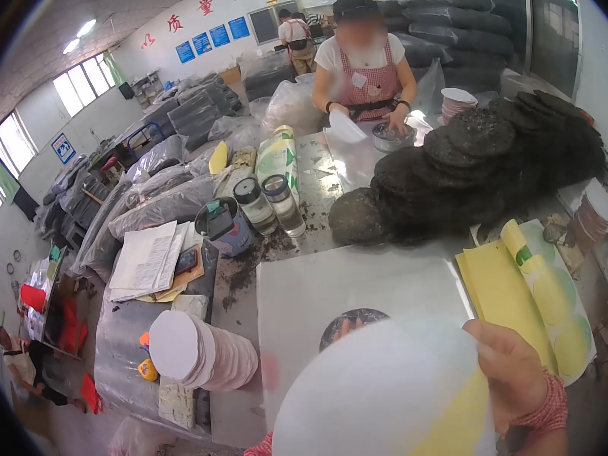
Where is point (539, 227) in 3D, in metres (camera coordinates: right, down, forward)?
(0.690, -0.004, 0.420)

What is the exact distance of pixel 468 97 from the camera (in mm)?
640

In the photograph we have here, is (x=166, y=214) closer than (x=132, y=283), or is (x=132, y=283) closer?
(x=132, y=283)

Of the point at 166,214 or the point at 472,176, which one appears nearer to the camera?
the point at 472,176

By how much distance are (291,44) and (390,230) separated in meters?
3.173

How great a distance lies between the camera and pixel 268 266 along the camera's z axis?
63.7 cm

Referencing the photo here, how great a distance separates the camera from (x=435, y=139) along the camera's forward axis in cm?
53.2

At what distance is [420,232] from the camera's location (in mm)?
532

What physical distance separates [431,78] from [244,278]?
188.6 cm

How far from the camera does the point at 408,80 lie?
85.9 centimetres

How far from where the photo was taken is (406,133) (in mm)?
781

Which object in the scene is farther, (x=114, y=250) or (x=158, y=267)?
(x=114, y=250)

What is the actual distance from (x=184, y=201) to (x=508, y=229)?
1094 mm

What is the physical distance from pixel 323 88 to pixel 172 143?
6.008 ft

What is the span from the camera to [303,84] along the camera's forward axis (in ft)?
5.475

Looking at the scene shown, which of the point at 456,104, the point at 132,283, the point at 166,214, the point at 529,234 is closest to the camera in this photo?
the point at 529,234

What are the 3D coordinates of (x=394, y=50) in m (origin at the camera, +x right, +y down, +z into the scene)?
(0.384, -0.791, 0.749)

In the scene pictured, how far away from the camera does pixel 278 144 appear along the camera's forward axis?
38.67 inches

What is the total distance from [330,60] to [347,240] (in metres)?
0.789

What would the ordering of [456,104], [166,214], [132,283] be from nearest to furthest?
[456,104] < [132,283] < [166,214]

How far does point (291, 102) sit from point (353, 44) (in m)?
1.006

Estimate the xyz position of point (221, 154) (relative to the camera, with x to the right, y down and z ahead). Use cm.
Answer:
(-34.5, -30.5, 89.7)

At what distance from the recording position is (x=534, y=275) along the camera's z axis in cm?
34.8
